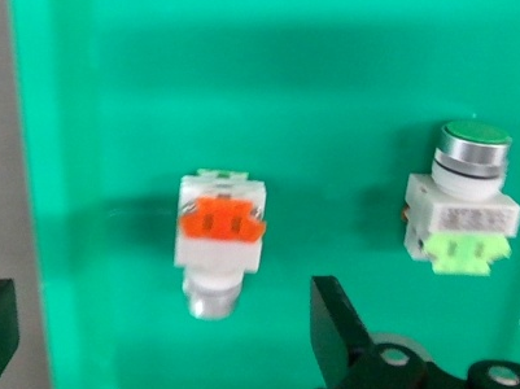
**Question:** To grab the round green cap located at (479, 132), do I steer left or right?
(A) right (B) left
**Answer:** (A) right

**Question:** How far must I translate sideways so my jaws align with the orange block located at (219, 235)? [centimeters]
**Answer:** 2.0 centimeters right.

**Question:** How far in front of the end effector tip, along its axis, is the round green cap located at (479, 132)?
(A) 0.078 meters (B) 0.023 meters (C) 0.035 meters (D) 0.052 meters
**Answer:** (D) 0.052 meters

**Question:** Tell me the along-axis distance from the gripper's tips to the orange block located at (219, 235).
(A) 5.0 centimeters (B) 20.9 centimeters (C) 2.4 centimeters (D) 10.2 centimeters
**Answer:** (A) 5.0 centimeters

